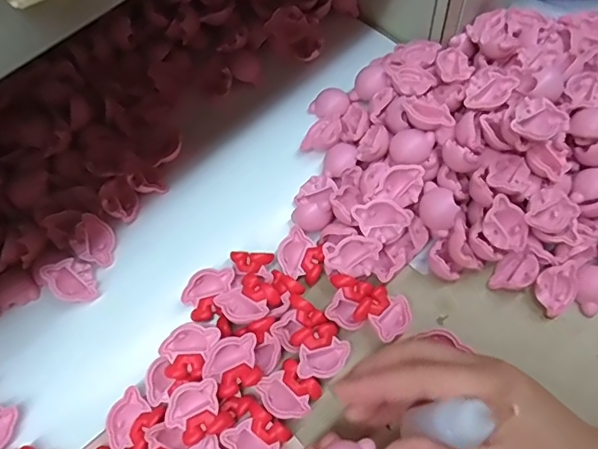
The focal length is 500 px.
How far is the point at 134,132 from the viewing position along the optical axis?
394mm

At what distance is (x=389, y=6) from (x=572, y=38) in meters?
0.146

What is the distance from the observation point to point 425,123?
0.344 m

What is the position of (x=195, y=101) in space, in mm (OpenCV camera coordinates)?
(-85, -101, 412)

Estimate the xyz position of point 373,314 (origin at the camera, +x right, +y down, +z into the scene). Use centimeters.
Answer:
(4.9, 5.9, 32.9)

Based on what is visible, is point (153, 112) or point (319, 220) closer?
point (319, 220)

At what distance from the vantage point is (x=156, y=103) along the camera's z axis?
0.410 m

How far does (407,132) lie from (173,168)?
0.179m

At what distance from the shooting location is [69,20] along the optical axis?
0.583 ft

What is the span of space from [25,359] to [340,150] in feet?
0.866

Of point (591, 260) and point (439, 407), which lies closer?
point (439, 407)

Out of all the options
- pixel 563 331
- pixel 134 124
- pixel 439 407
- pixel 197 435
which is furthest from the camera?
pixel 134 124

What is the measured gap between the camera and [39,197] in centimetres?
36.9

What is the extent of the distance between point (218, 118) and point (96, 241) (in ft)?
0.442

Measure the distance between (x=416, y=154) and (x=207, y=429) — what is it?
0.735ft

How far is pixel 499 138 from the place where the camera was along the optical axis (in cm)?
33.8

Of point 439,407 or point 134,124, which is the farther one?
point 134,124

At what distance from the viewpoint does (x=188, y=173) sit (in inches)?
15.41

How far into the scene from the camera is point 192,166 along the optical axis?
15.46 inches

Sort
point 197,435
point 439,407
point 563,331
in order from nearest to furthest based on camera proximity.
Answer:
point 439,407 → point 197,435 → point 563,331

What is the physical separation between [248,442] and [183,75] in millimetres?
296

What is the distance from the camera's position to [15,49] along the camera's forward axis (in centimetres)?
17.1

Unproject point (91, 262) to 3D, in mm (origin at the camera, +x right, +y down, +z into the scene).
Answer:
(-147, 27, 355)
